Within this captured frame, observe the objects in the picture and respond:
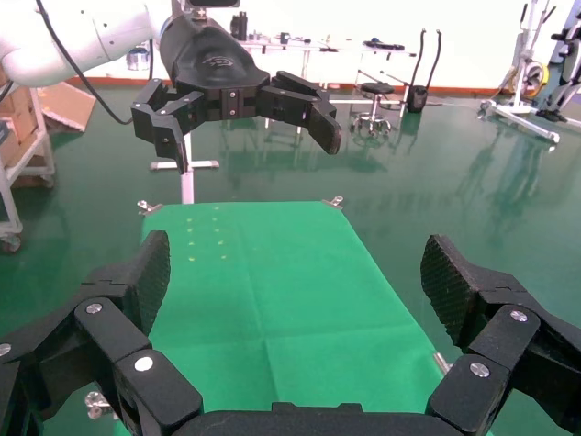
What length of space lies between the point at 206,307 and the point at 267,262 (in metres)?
0.20

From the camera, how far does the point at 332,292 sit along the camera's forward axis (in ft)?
2.94

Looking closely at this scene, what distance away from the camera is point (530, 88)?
4.01 metres

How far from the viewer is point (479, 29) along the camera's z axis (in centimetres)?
434.3

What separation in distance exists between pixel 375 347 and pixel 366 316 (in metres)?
0.08

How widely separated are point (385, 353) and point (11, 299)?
4.978 feet

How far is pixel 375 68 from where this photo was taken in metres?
4.04

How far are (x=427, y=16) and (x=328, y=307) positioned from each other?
13.761 ft

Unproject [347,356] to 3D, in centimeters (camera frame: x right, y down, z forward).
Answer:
(10.5, 25.9, 74.8)

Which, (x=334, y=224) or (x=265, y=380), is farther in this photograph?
(x=334, y=224)

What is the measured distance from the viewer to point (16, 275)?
65.54 inches

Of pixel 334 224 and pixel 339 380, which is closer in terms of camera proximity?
pixel 339 380

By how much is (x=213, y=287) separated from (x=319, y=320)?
252 mm

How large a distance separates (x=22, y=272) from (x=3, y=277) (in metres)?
0.07

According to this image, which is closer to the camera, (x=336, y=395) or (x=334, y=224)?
(x=336, y=395)

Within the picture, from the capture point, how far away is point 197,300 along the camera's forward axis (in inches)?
33.95

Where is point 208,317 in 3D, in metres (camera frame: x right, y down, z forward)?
(-0.170, 0.206, 0.822)

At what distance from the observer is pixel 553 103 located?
12.666ft

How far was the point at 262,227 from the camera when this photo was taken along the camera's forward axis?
3.636ft

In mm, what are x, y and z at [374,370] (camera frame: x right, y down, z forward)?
(150, 275, 724)

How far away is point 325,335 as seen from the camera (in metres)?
0.79
